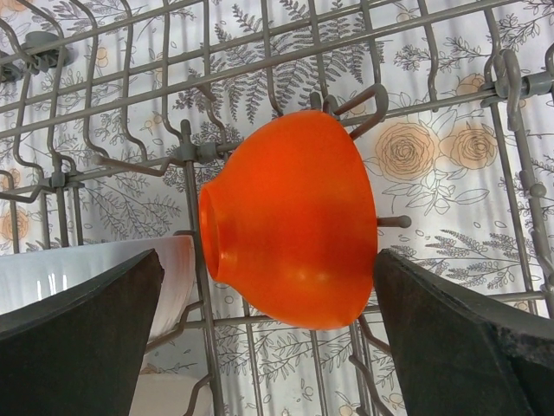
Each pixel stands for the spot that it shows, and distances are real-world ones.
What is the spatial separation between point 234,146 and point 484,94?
16.6cm

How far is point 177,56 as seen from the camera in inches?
11.11

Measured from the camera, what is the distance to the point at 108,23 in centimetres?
30.7

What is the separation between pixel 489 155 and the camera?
0.237 metres

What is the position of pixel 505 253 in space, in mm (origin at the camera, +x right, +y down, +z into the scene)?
(140, 28, 232)

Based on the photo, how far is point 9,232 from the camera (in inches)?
12.31

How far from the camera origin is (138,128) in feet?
0.960

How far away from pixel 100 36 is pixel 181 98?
9.5 cm

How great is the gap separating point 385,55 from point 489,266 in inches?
6.02

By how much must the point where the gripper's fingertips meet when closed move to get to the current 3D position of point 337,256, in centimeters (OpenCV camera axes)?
(3.0, 0.0, 1.1)

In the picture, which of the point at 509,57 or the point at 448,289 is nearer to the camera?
the point at 448,289

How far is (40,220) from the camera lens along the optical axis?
307 millimetres

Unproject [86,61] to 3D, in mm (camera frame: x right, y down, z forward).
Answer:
(-158, -121, 307)

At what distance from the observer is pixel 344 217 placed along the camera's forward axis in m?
0.158

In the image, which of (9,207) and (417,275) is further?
(9,207)

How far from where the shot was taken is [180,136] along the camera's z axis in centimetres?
27.8

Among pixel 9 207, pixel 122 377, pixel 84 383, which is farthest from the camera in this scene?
pixel 9 207

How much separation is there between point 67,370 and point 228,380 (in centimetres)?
20.3

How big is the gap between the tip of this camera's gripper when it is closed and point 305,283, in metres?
0.025

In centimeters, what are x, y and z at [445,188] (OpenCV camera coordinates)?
(10.8, -1.2, 24.2)

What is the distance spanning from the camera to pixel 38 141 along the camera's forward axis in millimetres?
312

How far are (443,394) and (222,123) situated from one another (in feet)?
0.756

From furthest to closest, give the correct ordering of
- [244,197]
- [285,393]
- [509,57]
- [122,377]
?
[285,393], [509,57], [244,197], [122,377]

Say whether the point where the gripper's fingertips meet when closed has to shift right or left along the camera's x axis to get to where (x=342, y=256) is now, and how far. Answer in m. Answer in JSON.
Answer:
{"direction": "right", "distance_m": 0.032}

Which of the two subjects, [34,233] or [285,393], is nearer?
[285,393]

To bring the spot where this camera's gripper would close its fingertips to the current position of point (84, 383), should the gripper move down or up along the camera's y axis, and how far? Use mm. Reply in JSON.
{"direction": "down", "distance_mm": 22}

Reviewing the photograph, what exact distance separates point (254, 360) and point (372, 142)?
0.170 meters
